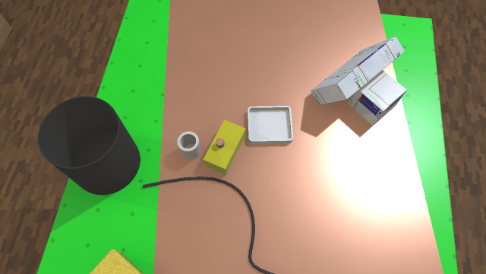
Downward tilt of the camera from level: 65 degrees
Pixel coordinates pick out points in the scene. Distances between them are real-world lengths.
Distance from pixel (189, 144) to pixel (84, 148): 15.5 centimeters
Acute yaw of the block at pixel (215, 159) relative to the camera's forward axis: 24 degrees
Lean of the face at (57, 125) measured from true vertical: 0 degrees
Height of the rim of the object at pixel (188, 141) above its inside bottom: 3.2 centimeters
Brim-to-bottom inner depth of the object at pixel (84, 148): 10.3 centimeters
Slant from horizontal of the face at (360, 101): 90 degrees
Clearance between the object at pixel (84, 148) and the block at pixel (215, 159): 9.4 centimeters
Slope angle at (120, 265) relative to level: 0 degrees
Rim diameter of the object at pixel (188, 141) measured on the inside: 2.2 centimeters
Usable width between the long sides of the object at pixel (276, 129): 5.4 centimeters
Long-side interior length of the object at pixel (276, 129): 6.1 centimeters
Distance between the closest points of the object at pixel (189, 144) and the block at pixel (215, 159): 1.4 centimeters
